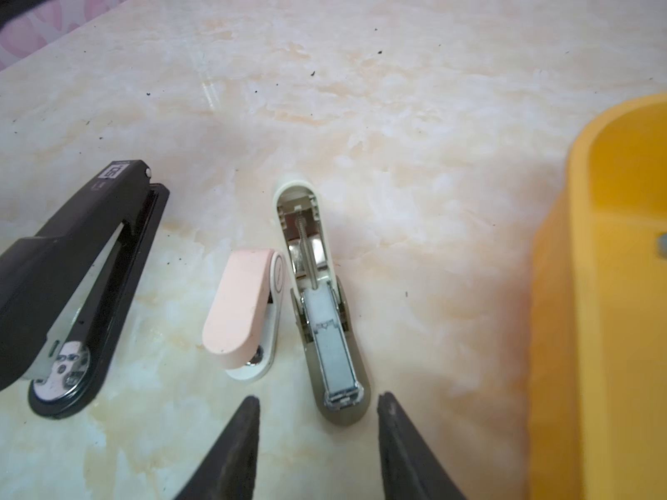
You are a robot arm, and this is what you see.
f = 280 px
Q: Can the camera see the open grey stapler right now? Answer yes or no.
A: yes
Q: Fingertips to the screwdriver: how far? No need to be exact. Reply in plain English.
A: This image doesn't seem to have a screwdriver in it.
